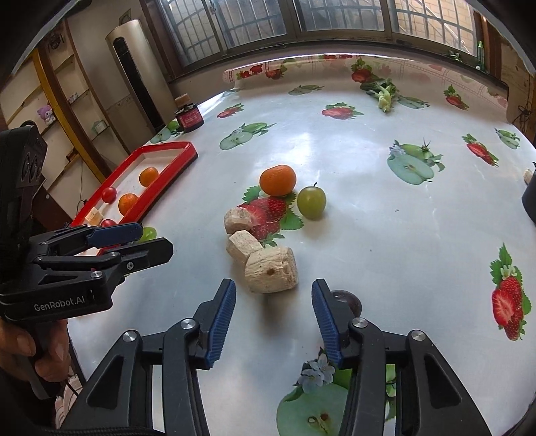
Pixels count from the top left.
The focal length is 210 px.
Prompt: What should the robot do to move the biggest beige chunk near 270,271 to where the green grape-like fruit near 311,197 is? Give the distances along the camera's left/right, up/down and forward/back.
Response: 3.4cm to the right, then 5.3cm up, then 4.4cm forward

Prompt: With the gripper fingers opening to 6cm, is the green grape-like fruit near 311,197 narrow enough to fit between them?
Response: yes

